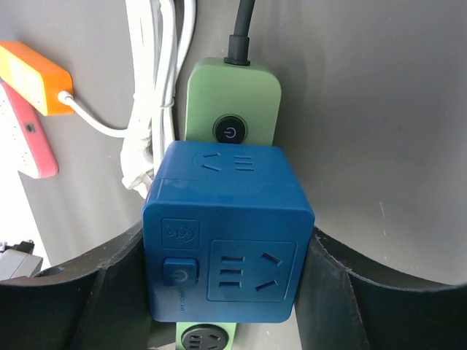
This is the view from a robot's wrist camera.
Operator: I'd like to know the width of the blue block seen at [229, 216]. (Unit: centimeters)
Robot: Around 5.8 cm, I'd say.
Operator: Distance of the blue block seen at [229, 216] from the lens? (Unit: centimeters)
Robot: 9.5 cm.
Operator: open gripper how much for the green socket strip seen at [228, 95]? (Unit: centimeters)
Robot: Approximately 4.3 cm.
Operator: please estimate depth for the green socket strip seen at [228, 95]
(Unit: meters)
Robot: Close to 0.134 m.
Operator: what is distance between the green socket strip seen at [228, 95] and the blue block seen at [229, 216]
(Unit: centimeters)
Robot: The distance is about 6.5 cm.
